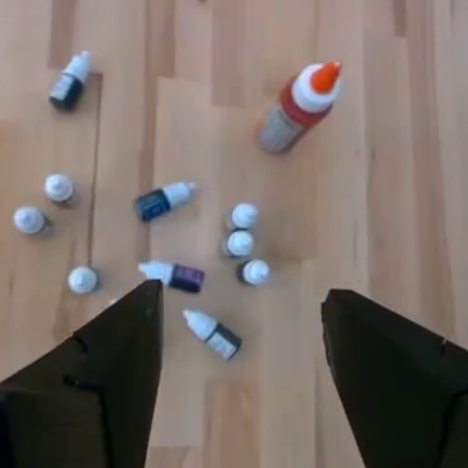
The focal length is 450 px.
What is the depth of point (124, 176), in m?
0.345
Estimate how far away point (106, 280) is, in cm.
33.3
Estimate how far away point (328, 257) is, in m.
0.360
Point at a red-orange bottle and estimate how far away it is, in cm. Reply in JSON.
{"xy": [309, 92], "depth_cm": 27.5}
